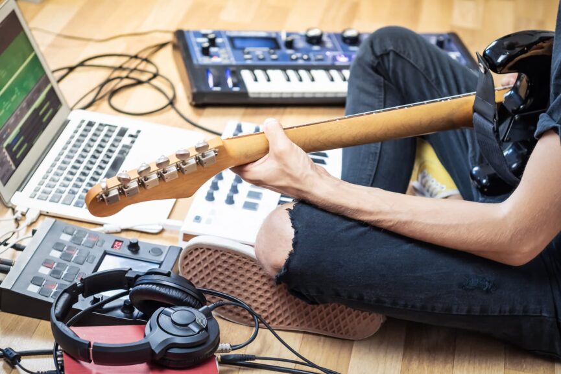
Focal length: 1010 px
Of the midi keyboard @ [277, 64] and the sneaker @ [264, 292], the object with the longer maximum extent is the midi keyboard.
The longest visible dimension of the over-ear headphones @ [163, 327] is 0.20 m.
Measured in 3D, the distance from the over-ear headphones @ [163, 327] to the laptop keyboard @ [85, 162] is 0.42 m.
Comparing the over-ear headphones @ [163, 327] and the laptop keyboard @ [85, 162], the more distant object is the laptop keyboard.
